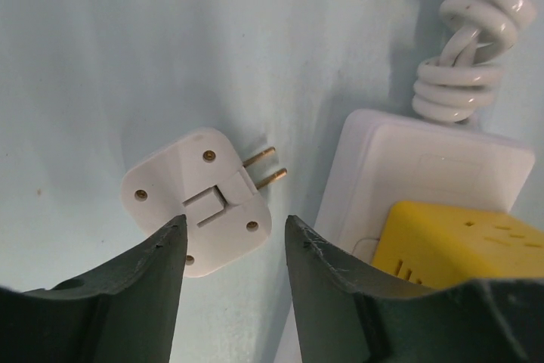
If one arm comes in from the left edge of the photo and another from the right, which arm is farther from the yellow cube @ (448, 243), right or left?
left
If objects were handed over in order from the top of the image to the bottom, which of the yellow cube @ (448, 243) or the white plug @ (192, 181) would be handed over last?
the yellow cube
If a robot misplaced the white plug onto the yellow cube @ (448, 243)'s location, which direction in the image fixes it, left or right?
left
